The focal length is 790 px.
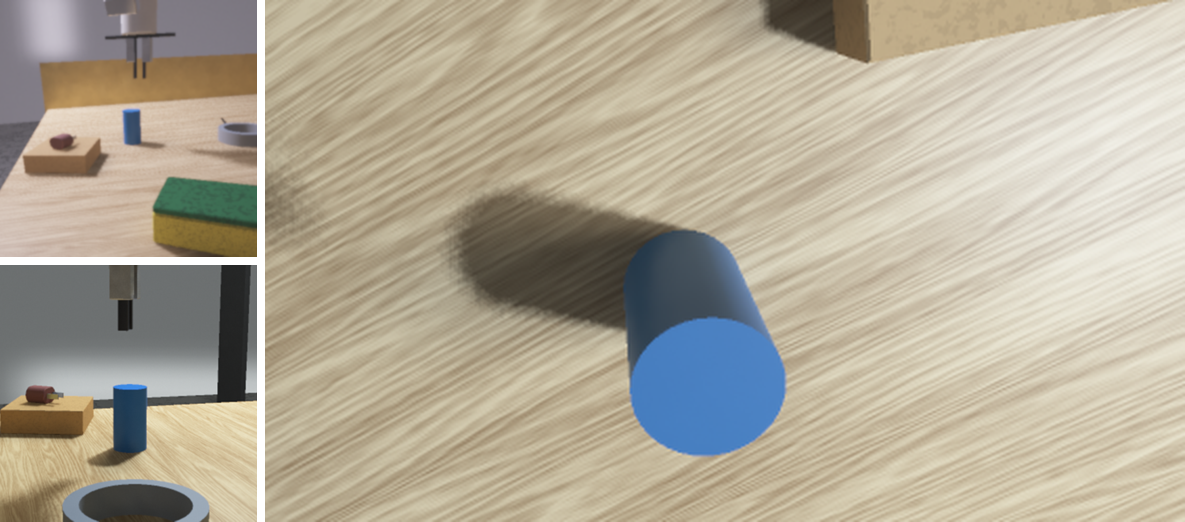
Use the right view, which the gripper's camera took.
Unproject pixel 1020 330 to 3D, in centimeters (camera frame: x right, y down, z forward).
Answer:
(9.1, 2.3, 26.5)

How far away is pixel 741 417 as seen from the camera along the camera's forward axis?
184mm

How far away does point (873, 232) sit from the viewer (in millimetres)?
247

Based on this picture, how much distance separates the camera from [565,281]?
237 millimetres

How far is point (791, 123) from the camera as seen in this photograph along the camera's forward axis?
0.232m

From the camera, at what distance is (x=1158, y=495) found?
29.4cm

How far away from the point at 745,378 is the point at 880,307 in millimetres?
86

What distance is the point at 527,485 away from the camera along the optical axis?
0.259m

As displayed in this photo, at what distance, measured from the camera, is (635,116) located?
22.5cm

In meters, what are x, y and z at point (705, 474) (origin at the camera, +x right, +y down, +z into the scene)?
(-0.007, 0.073, 0.267)

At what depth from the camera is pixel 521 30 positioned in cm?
21.3

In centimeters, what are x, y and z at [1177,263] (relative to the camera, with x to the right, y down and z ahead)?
(13.5, 0.2, 26.4)

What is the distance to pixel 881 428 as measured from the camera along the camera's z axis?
0.270 m
